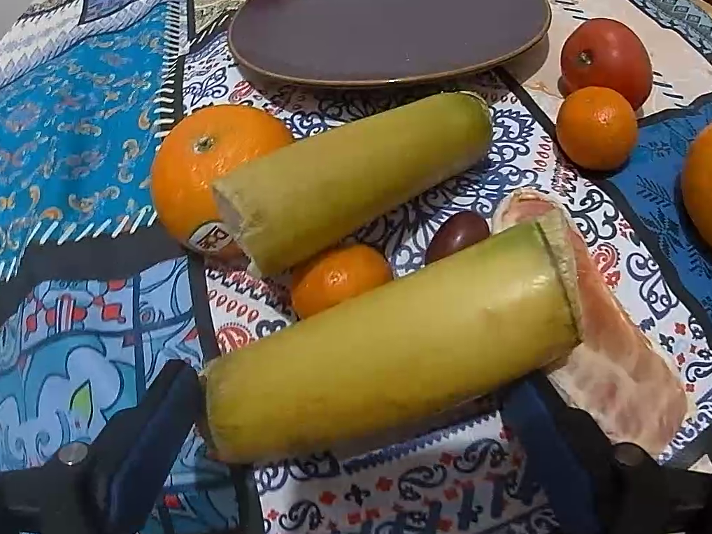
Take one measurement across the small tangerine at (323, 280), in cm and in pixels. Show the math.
Physical size: about 3.2 cm
Endpoints: (289, 296), (382, 255)
Size in pixels = sqrt((382 - 289)^2 + (296 - 255)^2) = 102 px
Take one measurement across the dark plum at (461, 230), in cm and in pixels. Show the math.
Physical size: about 2.3 cm
Endpoints: (427, 246), (485, 219)
Size in pixels = sqrt((485 - 427)^2 + (246 - 219)^2) = 64 px
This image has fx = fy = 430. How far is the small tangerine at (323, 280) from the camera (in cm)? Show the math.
Depth = focal length * physical size / size in pixels = 430 * 3.2 / 102 = 13.5 cm
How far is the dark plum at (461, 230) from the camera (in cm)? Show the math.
Depth = focal length * physical size / size in pixels = 430 * 2.3 / 64 = 15.5 cm
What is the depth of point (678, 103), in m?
0.184
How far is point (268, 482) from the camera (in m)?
0.118
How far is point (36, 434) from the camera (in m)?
0.129
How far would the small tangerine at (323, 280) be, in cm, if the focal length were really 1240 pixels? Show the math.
Depth = focal length * physical size / size in pixels = 1240 * 3.2 / 102 = 38.9 cm
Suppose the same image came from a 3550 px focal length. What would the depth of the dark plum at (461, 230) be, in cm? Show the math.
Depth = focal length * physical size / size in pixels = 3550 * 2.3 / 64 = 127.6 cm
